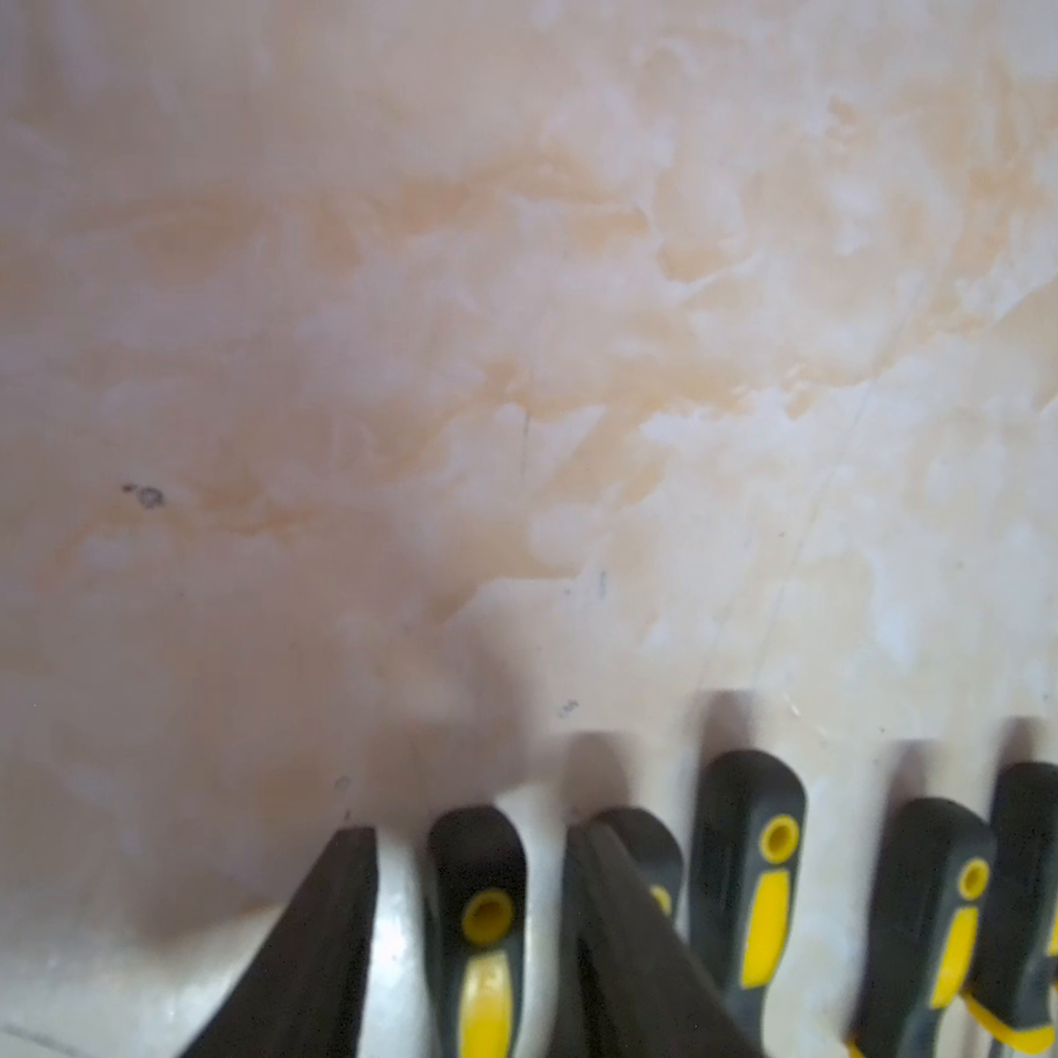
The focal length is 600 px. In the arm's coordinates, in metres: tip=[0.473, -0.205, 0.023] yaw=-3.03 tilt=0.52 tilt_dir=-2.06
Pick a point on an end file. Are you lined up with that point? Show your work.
End file: pixel (479, 917)
Going straight down, the gripper lands at: (468, 858)
Offset right in the picture ≈ 0.000 m
Offset up in the picture ≈ -0.007 m
Picture right, in the arm's axes = (cos(yaw), sin(yaw)) = (cos(-3.03), sin(-3.03)) = (-0.994, -0.111)
Picture up, in the arm's axes = (-sin(yaw), cos(yaw)) = (0.111, -0.994)
Move = offset right * picture right + offset up * picture up = 0.000 * (-0.994, -0.111) + (-0.007) * (0.111, -0.994) = (-0.001, 0.007) m
Goal = tip + move = (0.473, -0.205) + (-0.001, 0.007) = (0.472, -0.198) m
Length of the move = sqrt((-0.001)^2 + 0.007^2) = 0.007 m
Lined up (within 0.02 m)? 0.007 < 0.02, so yes
